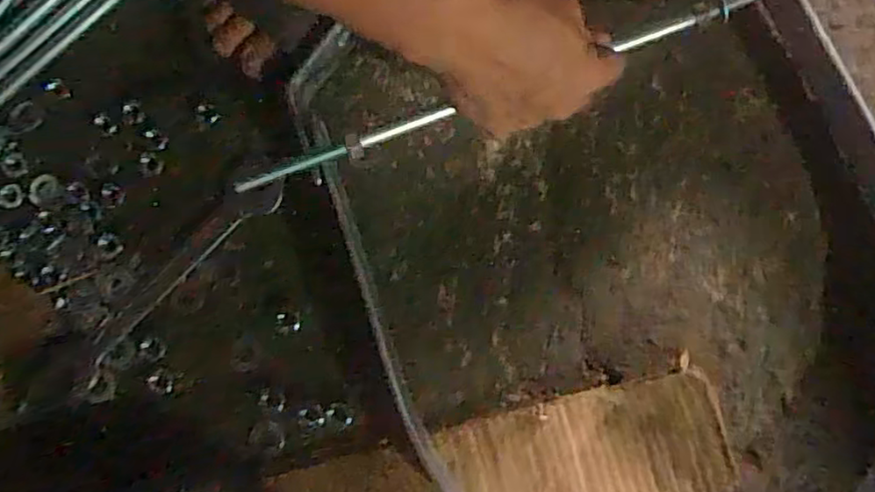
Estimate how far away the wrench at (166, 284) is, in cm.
49.1
